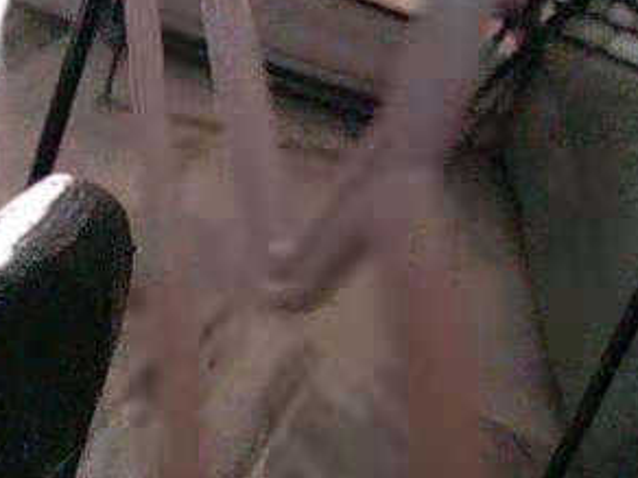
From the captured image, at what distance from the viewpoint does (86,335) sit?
0.090 m

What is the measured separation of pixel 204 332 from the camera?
38.46 inches

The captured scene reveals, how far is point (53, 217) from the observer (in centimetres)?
8.7

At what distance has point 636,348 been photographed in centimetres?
90.6

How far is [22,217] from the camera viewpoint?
0.283ft

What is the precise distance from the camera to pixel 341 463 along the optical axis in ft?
3.049

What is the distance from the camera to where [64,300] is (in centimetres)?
8.3

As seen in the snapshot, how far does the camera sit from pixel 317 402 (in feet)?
3.182
